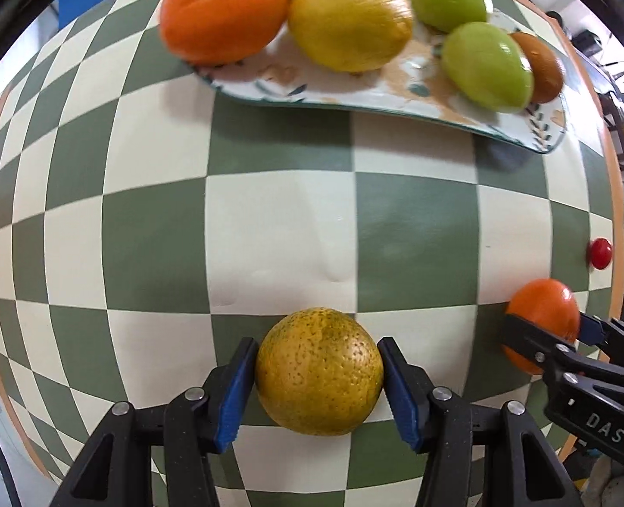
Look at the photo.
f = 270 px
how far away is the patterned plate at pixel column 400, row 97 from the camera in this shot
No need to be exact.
Depth: 13 cm.
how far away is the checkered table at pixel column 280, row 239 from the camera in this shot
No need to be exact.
Depth: 14 cm.
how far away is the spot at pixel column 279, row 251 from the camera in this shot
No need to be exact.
Depth: 14 cm.
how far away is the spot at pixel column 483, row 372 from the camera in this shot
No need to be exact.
Depth: 15 cm.
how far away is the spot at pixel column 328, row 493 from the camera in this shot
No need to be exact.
Depth: 15 cm.
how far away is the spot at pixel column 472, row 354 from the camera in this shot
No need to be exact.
Depth: 14 cm.
